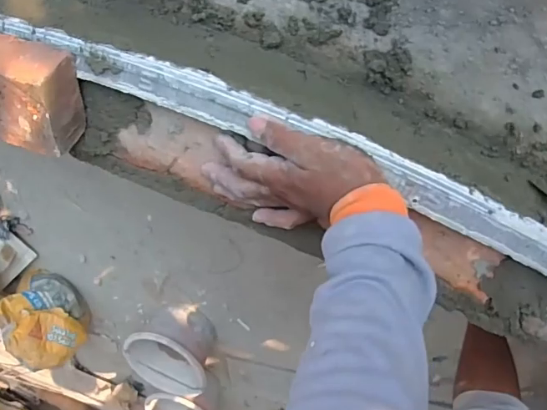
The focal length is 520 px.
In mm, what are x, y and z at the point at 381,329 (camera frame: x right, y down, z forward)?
(64, 74, 297)

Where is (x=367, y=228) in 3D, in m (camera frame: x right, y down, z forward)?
(0.063, 0.016, 0.344)

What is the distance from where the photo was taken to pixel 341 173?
368 mm

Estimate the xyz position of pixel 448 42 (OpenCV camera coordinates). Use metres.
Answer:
(0.141, -0.145, 0.410)

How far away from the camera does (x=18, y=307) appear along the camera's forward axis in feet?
4.113

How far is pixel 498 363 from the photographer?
756 mm

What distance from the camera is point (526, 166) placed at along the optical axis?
44.6cm

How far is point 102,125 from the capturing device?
476 mm

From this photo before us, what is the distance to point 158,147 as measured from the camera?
0.482 meters

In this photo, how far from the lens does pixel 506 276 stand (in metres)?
0.442

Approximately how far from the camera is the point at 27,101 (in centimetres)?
40.0

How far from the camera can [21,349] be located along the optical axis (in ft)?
4.028
